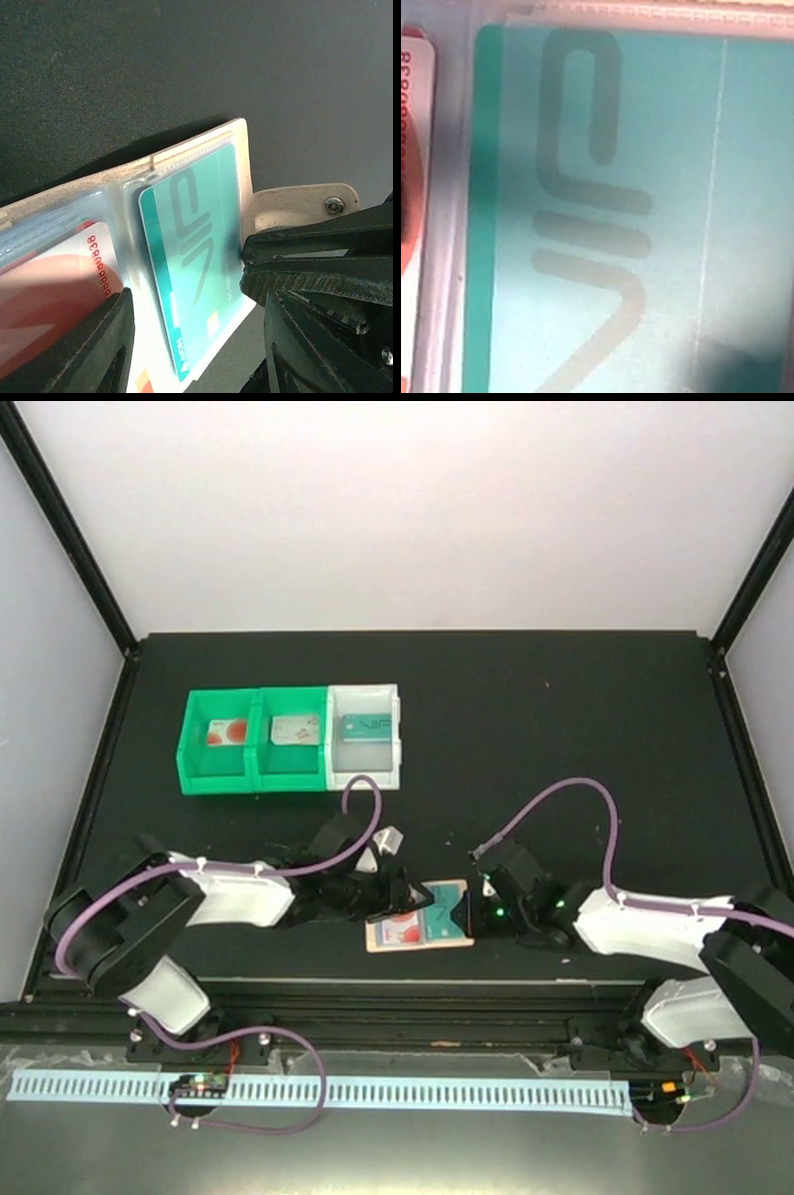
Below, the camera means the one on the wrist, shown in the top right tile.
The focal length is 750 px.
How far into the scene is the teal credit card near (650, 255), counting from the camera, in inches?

4.1 in

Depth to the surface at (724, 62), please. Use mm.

95 mm

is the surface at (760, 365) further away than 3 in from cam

yep

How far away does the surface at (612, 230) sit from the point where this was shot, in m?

0.107 m

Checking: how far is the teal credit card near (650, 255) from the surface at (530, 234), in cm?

2.1 cm

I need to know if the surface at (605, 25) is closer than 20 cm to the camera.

yep

